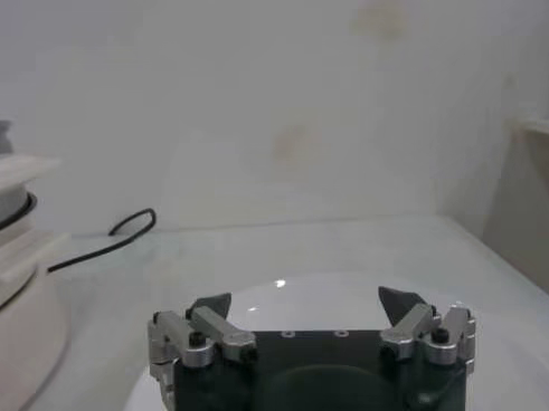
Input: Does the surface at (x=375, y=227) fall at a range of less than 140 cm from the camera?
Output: Yes
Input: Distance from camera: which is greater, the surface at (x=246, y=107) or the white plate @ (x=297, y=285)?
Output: surface at (x=246, y=107)
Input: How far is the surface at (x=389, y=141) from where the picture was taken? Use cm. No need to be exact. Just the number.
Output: 59
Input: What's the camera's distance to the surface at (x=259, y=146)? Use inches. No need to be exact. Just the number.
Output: 23
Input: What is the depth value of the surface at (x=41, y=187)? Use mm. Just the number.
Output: 624
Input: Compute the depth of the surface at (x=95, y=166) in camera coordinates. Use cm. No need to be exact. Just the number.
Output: 61
